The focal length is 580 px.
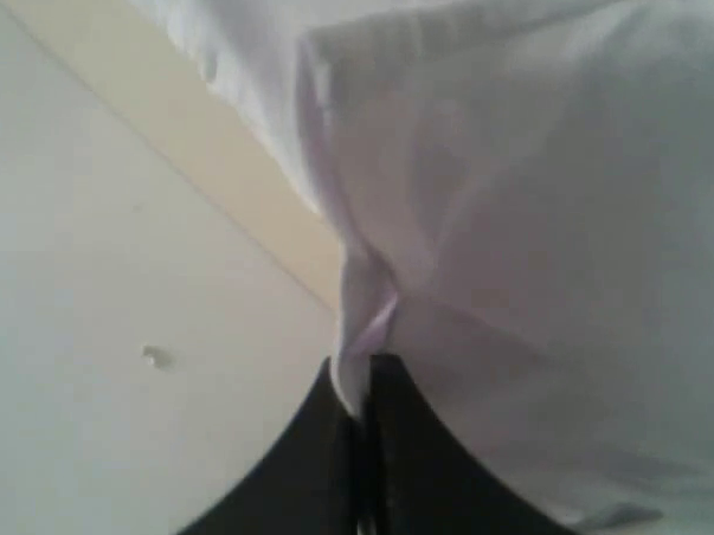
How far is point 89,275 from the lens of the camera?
1.460ft

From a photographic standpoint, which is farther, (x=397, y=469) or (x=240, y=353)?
(x=240, y=353)

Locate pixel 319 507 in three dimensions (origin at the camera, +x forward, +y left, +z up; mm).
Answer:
(68, 4, -27)

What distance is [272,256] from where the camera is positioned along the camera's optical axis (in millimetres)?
495

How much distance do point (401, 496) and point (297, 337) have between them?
1.507ft

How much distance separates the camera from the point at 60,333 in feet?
1.413

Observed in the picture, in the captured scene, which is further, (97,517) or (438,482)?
(97,517)

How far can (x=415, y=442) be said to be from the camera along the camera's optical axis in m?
0.084

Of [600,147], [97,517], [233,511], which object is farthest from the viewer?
[97,517]

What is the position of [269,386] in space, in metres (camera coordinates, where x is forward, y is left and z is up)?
(0.507, 0.075, -0.102)

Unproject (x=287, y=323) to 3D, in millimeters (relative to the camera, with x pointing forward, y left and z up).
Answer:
(521, 62, -50)

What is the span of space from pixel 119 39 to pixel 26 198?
15.9cm

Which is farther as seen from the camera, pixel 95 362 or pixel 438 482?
pixel 95 362

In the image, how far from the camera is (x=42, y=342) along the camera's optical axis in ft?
1.389

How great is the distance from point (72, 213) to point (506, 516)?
449mm

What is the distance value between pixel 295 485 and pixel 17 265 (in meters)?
0.422

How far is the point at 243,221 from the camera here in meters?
0.469

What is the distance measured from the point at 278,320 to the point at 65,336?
167 mm

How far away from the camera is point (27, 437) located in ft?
1.350

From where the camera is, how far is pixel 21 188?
0.428 m

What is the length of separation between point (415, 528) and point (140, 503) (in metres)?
0.441

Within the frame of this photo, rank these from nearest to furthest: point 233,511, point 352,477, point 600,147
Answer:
point 233,511 < point 352,477 < point 600,147

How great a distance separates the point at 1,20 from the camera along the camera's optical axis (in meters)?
0.427
